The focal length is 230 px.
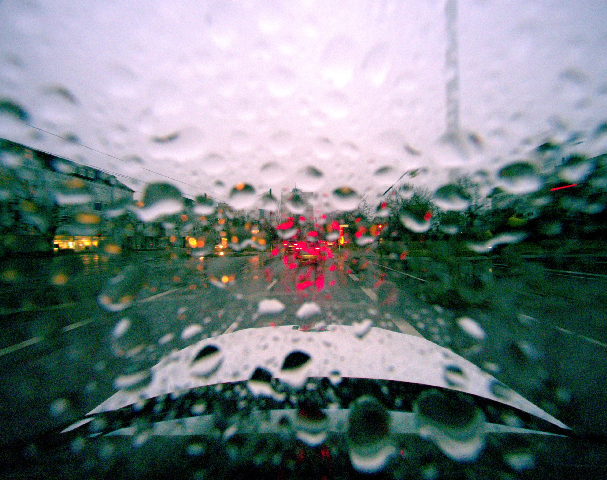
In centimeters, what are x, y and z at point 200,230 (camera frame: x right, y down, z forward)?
(-1403, -106, 2966)

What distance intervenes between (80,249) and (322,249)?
4924cm

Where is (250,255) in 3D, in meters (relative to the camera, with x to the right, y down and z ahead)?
(-5.75, 1.70, 22.92)

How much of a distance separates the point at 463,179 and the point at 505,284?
2254 centimetres

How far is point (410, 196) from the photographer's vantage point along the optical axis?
115 ft

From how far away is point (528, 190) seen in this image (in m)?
6.21

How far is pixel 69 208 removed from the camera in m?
40.4

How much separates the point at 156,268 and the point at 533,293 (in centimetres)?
2742

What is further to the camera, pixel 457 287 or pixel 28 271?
pixel 28 271

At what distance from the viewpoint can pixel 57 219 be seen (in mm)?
38543

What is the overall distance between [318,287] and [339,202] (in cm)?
1510

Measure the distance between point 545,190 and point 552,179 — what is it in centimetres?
30

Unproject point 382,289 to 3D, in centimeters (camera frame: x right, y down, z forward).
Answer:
(225, 152, 685)

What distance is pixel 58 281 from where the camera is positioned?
9.18m

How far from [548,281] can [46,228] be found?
5771 centimetres

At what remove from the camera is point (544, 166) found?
19.4 feet

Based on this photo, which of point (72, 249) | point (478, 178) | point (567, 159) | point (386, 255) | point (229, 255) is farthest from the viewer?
point (72, 249)

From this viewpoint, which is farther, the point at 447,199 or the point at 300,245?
the point at 447,199

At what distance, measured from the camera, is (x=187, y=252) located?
70.0 feet

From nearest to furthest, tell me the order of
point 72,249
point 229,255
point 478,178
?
1. point 229,255
2. point 478,178
3. point 72,249

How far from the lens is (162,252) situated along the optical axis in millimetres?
23455

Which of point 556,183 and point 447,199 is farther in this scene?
point 447,199

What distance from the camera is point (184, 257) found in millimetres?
21300
